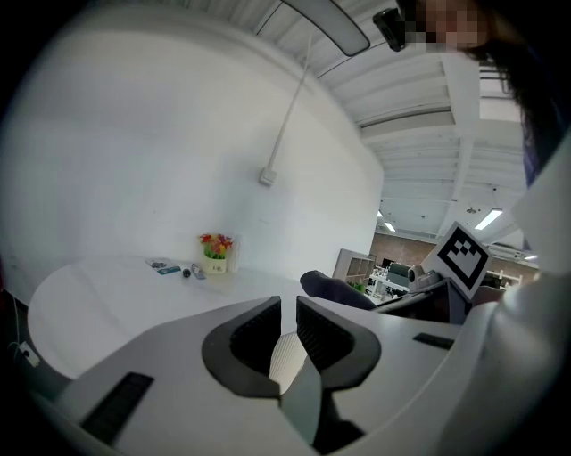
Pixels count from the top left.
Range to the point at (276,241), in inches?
It's about 35.1 inches away.

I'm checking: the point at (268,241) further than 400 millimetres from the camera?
Yes

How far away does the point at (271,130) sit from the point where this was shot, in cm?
That's 75.1 centimetres.

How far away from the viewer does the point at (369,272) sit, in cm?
Depth: 168.8 centimetres.

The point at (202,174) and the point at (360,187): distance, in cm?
Roughly 160.0 centimetres.

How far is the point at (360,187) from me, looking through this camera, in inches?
It's roughly 57.7 inches from the lens.

